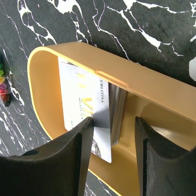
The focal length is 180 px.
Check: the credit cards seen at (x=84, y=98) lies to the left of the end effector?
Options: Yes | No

Yes

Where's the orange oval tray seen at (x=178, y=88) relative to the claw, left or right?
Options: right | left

right

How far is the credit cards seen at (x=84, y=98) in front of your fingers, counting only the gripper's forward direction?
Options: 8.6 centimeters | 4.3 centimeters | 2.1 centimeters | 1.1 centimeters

1.1 centimeters

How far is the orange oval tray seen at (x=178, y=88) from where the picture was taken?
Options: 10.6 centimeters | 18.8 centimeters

10.6 centimeters

